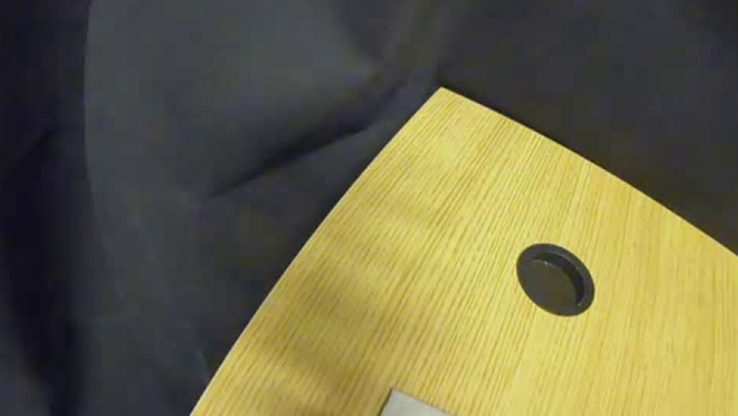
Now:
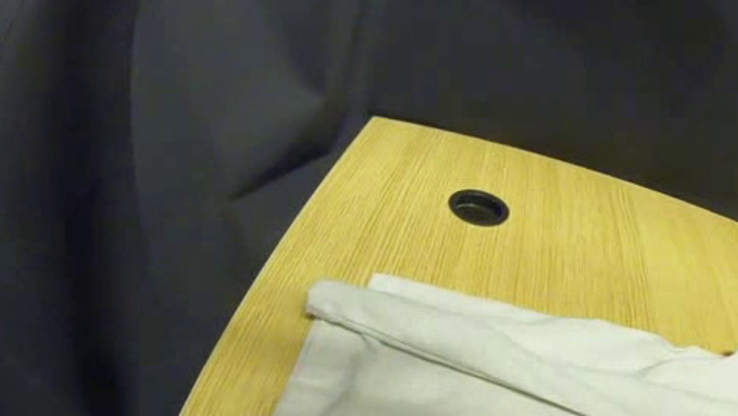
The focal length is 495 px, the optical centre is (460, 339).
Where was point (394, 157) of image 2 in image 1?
[458, 162]
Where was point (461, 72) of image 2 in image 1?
[584, 67]
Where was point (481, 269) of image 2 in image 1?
[543, 388]
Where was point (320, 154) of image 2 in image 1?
[357, 131]
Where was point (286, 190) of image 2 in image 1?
[303, 184]
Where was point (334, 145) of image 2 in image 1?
[379, 120]
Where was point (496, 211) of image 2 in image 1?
[578, 289]
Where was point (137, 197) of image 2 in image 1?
[89, 179]
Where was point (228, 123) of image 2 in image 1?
[227, 90]
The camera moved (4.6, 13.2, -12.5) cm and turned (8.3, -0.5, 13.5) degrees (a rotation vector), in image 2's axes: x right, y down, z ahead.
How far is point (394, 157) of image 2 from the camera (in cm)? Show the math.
In image 1: (458, 162)
Lens distortion: too large to triangulate
Depth ≈ 51.0 cm
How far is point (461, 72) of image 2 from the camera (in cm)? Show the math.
In image 1: (584, 67)
Lens distortion: too large to triangulate
Depth ≈ 48.3 cm
